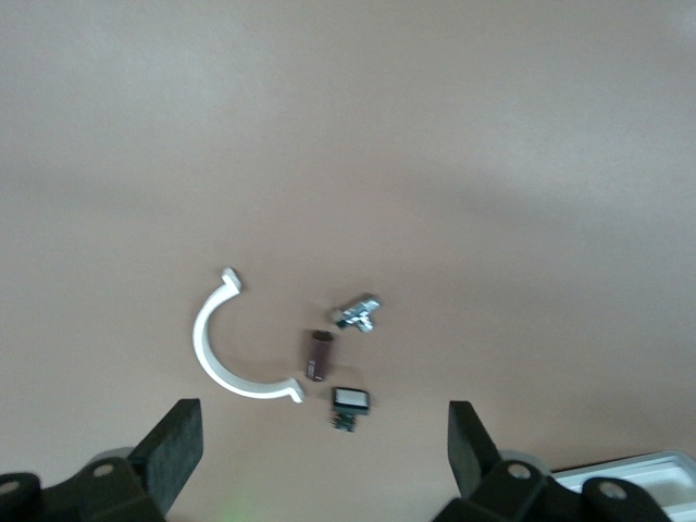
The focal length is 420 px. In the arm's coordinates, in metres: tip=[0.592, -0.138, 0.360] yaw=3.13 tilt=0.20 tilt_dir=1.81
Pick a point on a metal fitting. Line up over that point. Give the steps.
Metal fitting: at (356, 312)
Going straight down, the gripper lands at: (327, 235)
Gap right in the image: about 0.032 m
Gap up in the image: about -0.098 m
Image right, in the arm's axes = (cos(yaw), sin(yaw)) = (cos(3.13), sin(3.13)) = (-1.000, 0.012)
Image up, in the arm's axes = (-sin(yaw), cos(yaw)) = (-0.012, -1.000)
Move = gap right * image right + gap up * image up = 0.032 * (-1.000, 0.012) + (-0.098) * (-0.012, -1.000) = (-0.031, 0.098) m
Target = tip + move = (0.592, -0.138) + (-0.031, 0.098) = (0.561, -0.040) m
Distance to move = sqrt((-0.031)^2 + 0.098^2) = 0.103 m
Lined up before moving (within 0.02 m)? 0.103 >= 0.02, so no
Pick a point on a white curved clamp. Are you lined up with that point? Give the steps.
White curved clamp: at (237, 385)
Going straight down, the gripper lands at: (327, 235)
Gap right in the image: about -0.126 m
Gap up in the image: about -0.195 m
Image right, in the arm's axes = (cos(yaw), sin(yaw)) = (cos(3.13), sin(3.13)) = (-1.000, 0.012)
Image up, in the arm's axes = (-sin(yaw), cos(yaw)) = (-0.012, -1.000)
Move = gap right * image right + gap up * image up = -0.126 * (-1.000, 0.012) + (-0.195) * (-0.012, -1.000) = (0.128, 0.193) m
Target = tip + move = (0.592, -0.138) + (0.128, 0.193) = (0.720, 0.055) m
Distance to move = sqrt(0.128^2 + 0.193^2) = 0.232 m
Lined up (within 0.02 m)? 0.232 >= 0.02, so no
